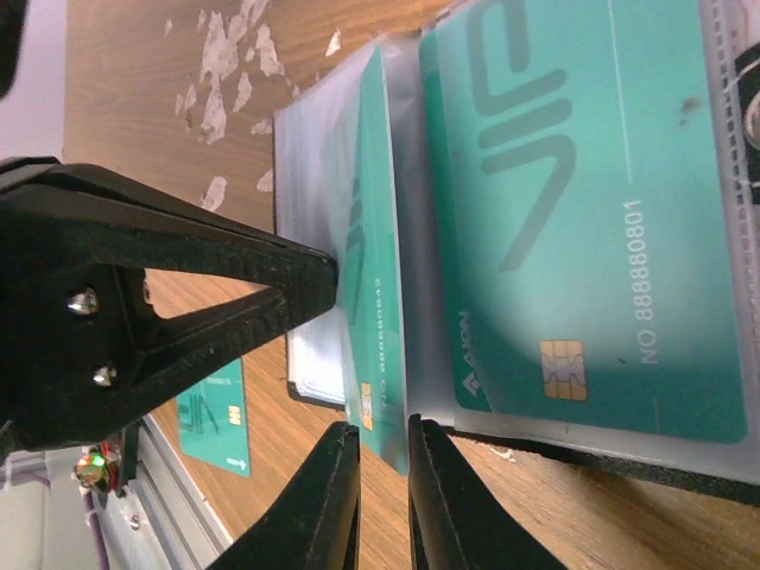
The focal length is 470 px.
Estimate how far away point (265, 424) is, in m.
0.192
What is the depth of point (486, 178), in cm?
9.6
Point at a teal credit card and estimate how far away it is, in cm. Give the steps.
Position in the image: (589, 285)
Edge pixels: (439, 238), (722, 210)
Apparent size = sqrt((722 - 439)^2 + (238 - 210)^2) = 284 px
True size: about 5.3 cm
Depth = focal length * true size / apparent size = 470 * 5.3 / 284 = 8.8 cm
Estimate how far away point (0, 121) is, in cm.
52.2
